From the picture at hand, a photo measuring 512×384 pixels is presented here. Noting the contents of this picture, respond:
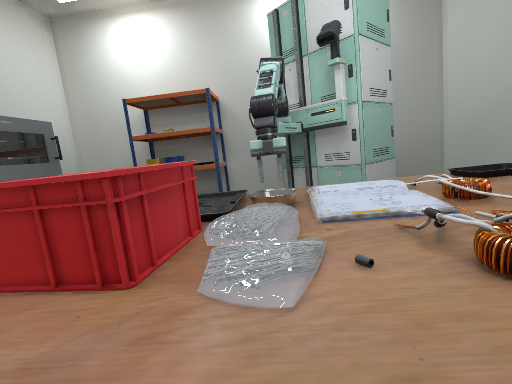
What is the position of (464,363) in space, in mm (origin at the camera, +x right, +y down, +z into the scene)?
(151, 124, 196)

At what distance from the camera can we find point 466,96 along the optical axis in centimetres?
266.1

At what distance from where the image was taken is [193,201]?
61.4 centimetres

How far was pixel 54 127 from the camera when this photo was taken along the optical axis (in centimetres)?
305.9

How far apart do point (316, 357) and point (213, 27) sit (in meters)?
3.493

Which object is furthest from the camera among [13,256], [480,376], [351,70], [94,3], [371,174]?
[94,3]

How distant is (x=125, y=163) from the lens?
3.343 m

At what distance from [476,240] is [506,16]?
2.882m

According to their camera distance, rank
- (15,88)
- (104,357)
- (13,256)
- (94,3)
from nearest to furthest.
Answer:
(104,357) < (13,256) < (15,88) < (94,3)

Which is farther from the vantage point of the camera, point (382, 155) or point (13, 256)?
point (382, 155)

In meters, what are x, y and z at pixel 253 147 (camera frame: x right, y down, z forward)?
(-0.008, -0.137, 0.833)

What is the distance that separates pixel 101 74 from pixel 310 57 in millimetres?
2828

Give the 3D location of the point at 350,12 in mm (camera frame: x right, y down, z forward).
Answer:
(433, -822, 1243)

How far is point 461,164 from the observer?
282.9 cm

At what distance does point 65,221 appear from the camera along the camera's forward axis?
1.240 feet

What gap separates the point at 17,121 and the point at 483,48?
384.1cm

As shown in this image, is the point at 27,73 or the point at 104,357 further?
the point at 27,73

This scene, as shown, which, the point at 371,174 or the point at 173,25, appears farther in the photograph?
the point at 173,25

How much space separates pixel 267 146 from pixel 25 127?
2169mm

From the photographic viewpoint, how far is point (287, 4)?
149.2 centimetres

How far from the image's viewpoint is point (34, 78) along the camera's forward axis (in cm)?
285.9

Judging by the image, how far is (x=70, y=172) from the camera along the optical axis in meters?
3.231

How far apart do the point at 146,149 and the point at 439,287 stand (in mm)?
3430
